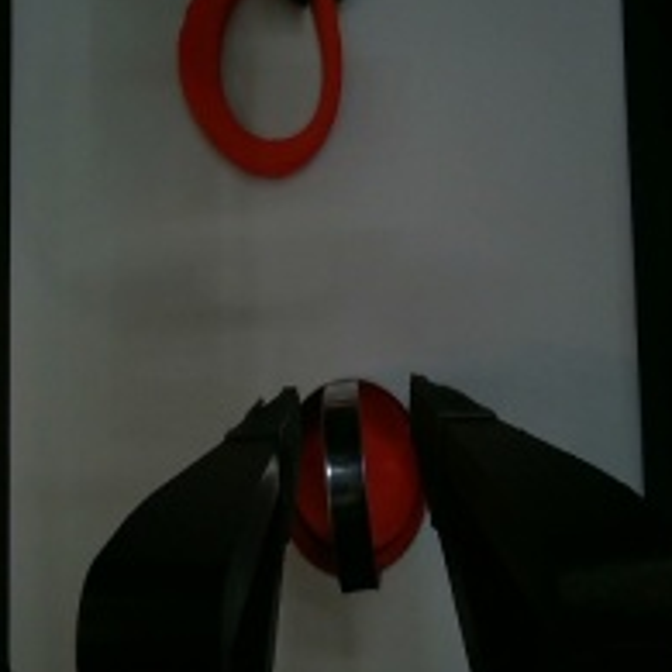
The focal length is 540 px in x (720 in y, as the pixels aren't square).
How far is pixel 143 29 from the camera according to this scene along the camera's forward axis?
0.778 feet

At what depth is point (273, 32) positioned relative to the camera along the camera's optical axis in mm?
234

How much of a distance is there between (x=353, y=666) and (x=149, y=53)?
0.215 metres

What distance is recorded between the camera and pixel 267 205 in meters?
0.231

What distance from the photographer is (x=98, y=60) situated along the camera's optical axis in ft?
0.779

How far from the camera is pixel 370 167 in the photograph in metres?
0.229

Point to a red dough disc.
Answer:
(367, 491)

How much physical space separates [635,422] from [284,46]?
188mm

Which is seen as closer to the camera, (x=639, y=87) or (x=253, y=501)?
(x=253, y=501)

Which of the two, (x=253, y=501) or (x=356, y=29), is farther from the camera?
(x=356, y=29)

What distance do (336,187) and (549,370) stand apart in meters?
0.105

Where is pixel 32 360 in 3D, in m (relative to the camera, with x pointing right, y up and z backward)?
(-0.133, -0.008, -0.232)

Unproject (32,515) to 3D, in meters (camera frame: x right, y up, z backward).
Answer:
(-0.131, -0.058, -0.228)

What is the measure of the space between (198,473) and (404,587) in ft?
0.481

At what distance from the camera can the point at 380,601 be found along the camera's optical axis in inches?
8.64

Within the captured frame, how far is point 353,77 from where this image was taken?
9.12 inches

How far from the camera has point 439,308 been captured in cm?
22.5
